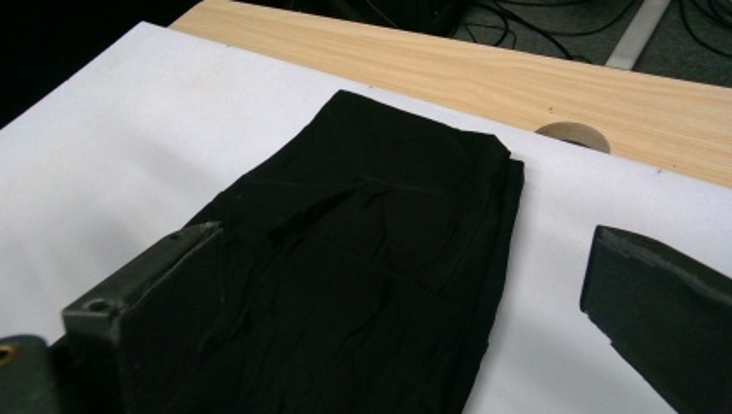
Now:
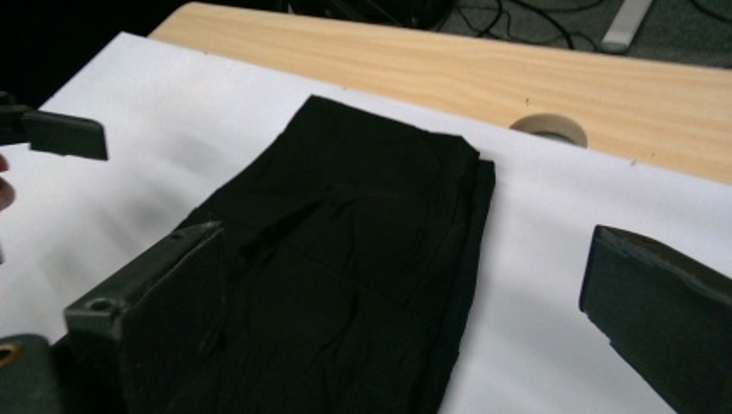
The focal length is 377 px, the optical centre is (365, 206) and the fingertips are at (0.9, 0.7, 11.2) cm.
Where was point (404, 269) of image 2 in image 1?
[436, 259]
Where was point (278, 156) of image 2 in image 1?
[306, 146]
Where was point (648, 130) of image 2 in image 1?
[670, 142]
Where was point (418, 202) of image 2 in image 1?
[449, 197]
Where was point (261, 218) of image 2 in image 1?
[290, 204]
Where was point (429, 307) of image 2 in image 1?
[461, 298]
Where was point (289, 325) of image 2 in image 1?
[317, 310]
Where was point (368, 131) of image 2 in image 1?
[398, 127]
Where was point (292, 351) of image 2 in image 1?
[320, 336]
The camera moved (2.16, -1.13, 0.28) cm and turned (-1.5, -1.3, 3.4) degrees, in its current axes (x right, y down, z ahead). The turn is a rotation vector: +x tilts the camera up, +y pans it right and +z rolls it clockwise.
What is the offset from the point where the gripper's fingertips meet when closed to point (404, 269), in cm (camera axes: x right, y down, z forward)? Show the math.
Same point in image 1: (436, 259)
Lens distortion: small
Corrected for the turn = (436, 259) rotated by (1.5, 1.3, -3.4) degrees = (447, 245)
Parallax in x = 447 - 404 = 43 px
Pixels from centre = 447 - 365 = 82 px
Depth = (focal length * move right - pixels from centre * move ahead) / parallax = (377 * 2.16 - 82 * 0.28) / 43 = (814.32 - 22.96) / 43 = 791.36 / 43 = 18.4 cm
Right of the camera = (x - centre x) * depth / focal length = (404 - 365) * 18.4 / 377 = 1.9 cm
Down from the camera = (y - centre y) * depth / focal length = (269 - 206) * 18.4 / 377 = 3.1 cm
From the fingertips = (right, down, depth) - fingertips = (1.9, 3.1, 18.4) - (0.9, 0.7, 11.2) = (1.0, 2.4, 7.2) cm
If I closed now, would that point be between the fingertips? no
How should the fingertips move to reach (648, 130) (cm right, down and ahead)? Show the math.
Same point in image 1: (670, 142)
Lens distortion: small
Corrected for the turn = (670, 142) rotated by (1.5, 1.3, -3.4) degrees = (681, 112)
Parallax in x = 681 - 648 = 33 px
Pixels from centre = 681 - 365 = 316 px
Depth = (focal length * move right - pixels from centre * move ahead) / parallax = (377 * 2.16 - 316 * 0.28) / 33 = (814.32 - 88.48) / 33 = 725.84 / 33 = 22.0 cm
Right of the camera ~ 16.7 cm
Down from the camera ~ -4.5 cm
From the fingertips = (right, down, depth) - fingertips = (16.7, -4.5, 22.0) - (0.9, 0.7, 11.2) = (15.8, -5.2, 10.8) cm
If I closed now, would that point be between the fingertips? no
